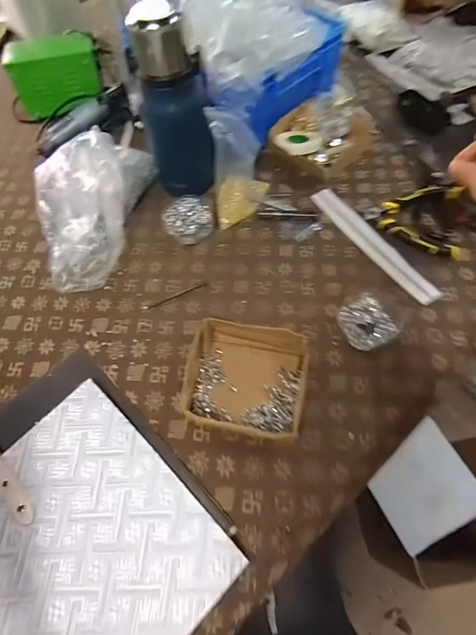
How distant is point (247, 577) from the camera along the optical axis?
0.344m

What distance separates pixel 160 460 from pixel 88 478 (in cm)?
8.0

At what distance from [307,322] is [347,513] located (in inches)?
32.21

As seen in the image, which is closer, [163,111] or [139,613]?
[139,613]

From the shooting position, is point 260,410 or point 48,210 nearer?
point 260,410

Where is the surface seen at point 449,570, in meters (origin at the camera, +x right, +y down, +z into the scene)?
(0.449, 0.538, 0.736)

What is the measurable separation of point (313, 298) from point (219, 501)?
0.283 m

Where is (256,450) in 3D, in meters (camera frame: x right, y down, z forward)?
(0.021, 0.154, 0.401)

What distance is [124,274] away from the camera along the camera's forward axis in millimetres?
525

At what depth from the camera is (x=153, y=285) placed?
0.513 meters

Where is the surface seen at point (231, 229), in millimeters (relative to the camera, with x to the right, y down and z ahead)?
(-10, -142, 554)

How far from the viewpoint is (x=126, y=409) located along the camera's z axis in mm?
424

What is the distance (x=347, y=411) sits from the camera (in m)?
0.414

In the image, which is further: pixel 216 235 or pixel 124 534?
pixel 216 235

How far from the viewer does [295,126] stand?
629 mm

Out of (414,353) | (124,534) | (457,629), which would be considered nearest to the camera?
(124,534)

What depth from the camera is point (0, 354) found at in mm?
476

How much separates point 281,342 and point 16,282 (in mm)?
410

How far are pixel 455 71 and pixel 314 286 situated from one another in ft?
1.826

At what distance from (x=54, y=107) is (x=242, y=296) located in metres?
0.554

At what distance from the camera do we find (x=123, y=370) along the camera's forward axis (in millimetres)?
452

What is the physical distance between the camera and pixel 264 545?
0.355 m

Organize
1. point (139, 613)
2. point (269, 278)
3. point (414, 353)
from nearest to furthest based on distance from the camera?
1. point (139, 613)
2. point (414, 353)
3. point (269, 278)
